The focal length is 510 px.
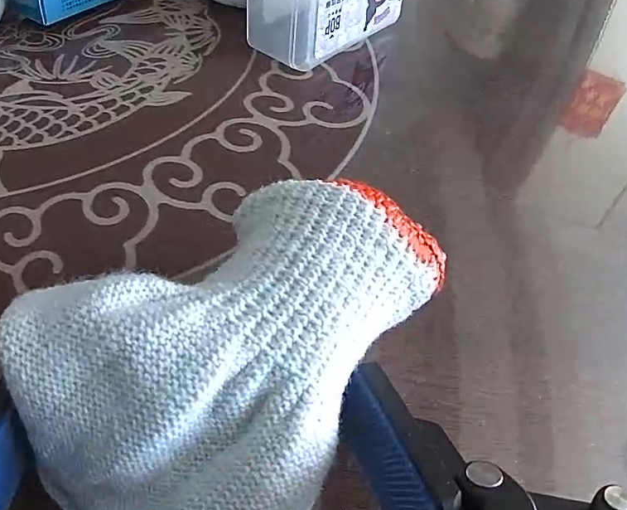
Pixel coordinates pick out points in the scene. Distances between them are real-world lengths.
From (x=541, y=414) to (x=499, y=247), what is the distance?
0.060 meters

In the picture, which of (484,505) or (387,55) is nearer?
(484,505)

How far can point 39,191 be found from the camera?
0.149 m

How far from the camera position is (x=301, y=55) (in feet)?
0.661

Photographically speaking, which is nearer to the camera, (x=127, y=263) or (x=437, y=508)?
(x=437, y=508)

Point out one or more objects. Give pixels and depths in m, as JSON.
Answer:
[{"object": "knitted glove", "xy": [205, 376], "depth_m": 0.085}]

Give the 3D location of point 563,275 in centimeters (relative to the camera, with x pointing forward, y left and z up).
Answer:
(17.1, -9.3, -0.8)

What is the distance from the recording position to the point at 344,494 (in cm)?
11.4

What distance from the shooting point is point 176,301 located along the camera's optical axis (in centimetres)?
9.0

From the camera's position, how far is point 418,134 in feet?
0.656

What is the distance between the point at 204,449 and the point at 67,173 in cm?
11.4

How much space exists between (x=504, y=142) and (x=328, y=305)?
0.492ft

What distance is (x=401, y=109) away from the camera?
0.209 m

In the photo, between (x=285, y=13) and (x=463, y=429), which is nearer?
(x=463, y=429)

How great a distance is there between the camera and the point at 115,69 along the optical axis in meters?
0.194

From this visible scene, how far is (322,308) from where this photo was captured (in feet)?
0.321

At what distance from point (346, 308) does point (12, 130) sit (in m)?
0.146

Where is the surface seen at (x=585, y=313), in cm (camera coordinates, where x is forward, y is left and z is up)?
(16.2, -9.8, -2.0)
